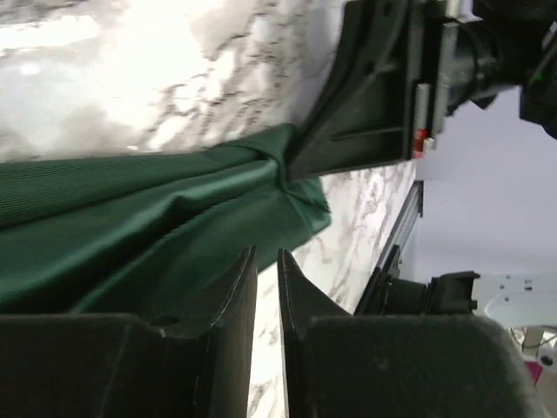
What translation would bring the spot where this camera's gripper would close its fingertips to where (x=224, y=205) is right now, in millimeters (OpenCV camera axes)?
(-23, -23, 30)

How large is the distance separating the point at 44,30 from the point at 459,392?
0.140 m

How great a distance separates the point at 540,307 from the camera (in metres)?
0.393

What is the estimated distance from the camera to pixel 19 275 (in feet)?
0.317

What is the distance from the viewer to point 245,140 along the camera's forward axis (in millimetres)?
196

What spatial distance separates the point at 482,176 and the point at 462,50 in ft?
1.763

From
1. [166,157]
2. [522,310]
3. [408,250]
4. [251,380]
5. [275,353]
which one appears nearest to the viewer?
[166,157]

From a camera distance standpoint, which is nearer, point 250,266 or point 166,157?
point 250,266

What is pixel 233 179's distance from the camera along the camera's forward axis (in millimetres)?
177

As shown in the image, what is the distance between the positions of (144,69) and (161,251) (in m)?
0.075

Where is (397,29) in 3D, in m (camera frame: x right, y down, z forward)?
(0.064, -0.101, 0.186)

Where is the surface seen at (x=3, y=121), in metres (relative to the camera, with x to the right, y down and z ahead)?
(-0.083, -0.027, 0.101)

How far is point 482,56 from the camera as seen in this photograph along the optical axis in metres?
0.220

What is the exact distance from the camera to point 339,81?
0.712ft

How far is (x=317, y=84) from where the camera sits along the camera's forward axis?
0.274 metres

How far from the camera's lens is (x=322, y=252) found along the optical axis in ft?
1.076

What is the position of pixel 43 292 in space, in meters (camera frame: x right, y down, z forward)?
(-0.072, 0.024, 0.103)

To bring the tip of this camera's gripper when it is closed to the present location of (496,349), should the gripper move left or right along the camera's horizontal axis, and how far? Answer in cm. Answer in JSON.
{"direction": "right", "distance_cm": 2.7}

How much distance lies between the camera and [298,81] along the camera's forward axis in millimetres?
247

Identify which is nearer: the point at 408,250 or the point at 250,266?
the point at 250,266

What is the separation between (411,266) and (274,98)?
66.9cm

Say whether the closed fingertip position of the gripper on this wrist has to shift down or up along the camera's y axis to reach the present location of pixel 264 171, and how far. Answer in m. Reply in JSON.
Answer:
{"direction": "up", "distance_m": 0.043}

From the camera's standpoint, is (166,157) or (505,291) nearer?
(166,157)

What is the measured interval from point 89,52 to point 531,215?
78.3 centimetres

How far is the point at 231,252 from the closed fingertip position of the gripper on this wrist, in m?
0.034

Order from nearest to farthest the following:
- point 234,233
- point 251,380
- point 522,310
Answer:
point 234,233
point 251,380
point 522,310

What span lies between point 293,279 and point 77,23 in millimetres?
113
